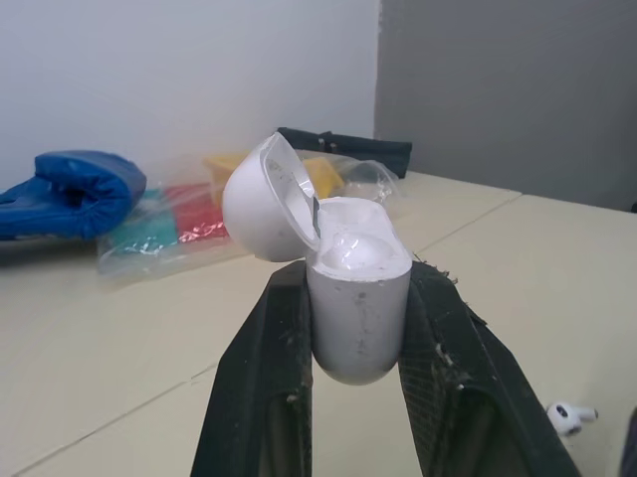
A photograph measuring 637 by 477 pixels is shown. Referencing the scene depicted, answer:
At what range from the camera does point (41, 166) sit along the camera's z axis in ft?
1.257

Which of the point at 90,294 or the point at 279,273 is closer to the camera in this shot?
the point at 279,273

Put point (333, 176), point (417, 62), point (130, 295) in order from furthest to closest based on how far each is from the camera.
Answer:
point (417, 62), point (333, 176), point (130, 295)

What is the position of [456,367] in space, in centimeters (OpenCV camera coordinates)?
(2.1, 2.0, 6.0)

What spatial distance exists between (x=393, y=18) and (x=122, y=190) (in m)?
0.723

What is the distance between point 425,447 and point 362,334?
22 millimetres

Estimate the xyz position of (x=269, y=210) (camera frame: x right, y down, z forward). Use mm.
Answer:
(-9, -5, 72)

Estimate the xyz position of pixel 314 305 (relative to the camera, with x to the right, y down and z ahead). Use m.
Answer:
(-0.001, 0.013, 0.076)

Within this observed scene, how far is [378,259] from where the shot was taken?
0.240 ft

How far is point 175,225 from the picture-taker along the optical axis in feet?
1.410

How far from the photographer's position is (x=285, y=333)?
2.56 inches

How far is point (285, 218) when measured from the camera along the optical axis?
7.3cm

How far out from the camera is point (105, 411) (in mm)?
229

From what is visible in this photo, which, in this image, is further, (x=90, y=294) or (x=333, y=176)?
(x=333, y=176)

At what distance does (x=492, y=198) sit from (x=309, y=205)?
657 millimetres

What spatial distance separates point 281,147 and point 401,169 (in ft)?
2.320

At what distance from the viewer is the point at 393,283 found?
71 millimetres

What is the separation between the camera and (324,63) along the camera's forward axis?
80.1 cm

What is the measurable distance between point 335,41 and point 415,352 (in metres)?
0.851

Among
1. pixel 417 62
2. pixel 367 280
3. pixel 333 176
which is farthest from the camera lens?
pixel 417 62

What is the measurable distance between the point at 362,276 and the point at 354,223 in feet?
0.051

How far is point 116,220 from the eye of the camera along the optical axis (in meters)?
0.393

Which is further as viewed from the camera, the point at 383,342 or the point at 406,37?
the point at 406,37
